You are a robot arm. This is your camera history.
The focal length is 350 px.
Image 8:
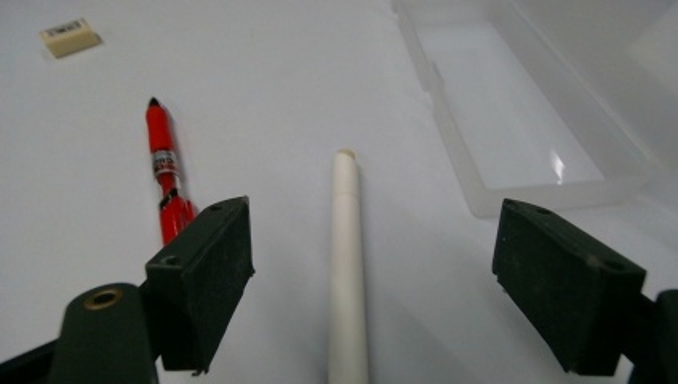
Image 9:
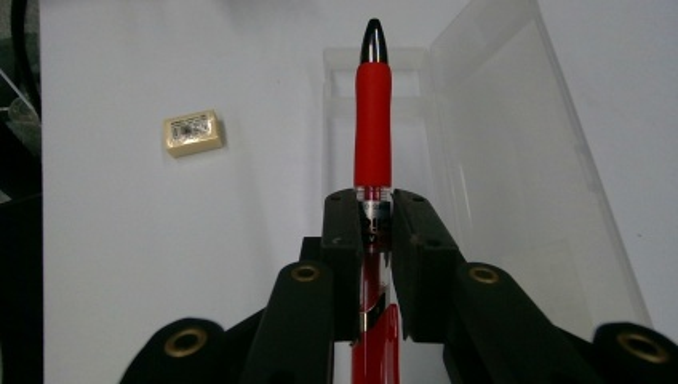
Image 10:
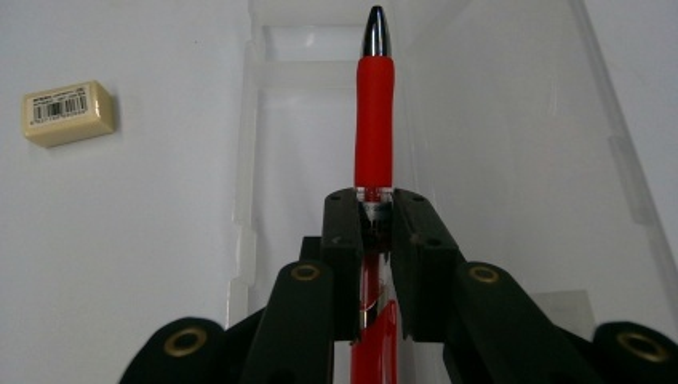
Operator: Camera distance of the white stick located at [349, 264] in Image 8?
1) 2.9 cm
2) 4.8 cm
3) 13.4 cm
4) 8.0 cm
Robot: 3
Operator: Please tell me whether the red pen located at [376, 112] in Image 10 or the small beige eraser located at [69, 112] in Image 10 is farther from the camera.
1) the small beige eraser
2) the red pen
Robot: 1
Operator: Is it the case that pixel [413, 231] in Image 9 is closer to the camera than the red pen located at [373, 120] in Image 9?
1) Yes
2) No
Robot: 1
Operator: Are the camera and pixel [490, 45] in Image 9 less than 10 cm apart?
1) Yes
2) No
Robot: 2
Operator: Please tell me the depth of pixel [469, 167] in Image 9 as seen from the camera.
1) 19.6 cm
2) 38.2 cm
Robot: 1
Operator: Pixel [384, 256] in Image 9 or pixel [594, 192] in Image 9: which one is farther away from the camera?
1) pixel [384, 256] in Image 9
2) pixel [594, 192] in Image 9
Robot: 2
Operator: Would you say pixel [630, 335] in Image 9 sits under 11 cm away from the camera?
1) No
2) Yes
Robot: 2
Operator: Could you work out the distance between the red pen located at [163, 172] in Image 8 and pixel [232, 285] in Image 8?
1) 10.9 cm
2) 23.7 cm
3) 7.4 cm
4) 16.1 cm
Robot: 1
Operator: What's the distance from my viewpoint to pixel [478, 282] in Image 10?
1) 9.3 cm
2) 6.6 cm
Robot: 2
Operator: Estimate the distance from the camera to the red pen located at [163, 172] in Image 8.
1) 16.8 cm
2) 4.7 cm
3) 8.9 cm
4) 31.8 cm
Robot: 1
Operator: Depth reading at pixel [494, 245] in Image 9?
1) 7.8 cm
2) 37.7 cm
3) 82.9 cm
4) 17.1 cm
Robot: 4
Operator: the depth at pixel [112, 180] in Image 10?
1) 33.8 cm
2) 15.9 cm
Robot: 2
